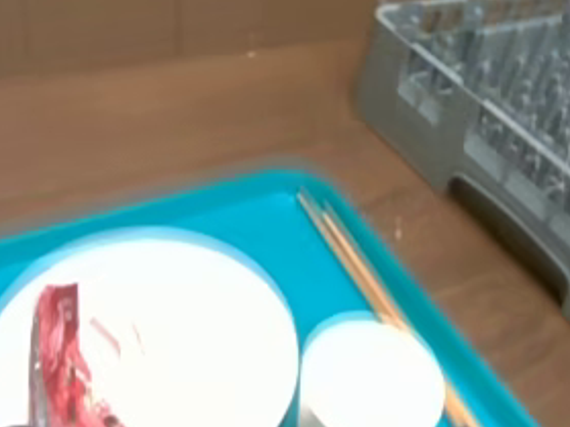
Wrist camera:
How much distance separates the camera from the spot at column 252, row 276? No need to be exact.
474 mm
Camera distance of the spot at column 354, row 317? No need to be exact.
488 mm
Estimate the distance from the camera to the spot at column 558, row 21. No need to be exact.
791 mm
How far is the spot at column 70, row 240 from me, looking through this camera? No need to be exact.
499 mm
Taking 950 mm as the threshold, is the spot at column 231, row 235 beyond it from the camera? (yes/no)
no
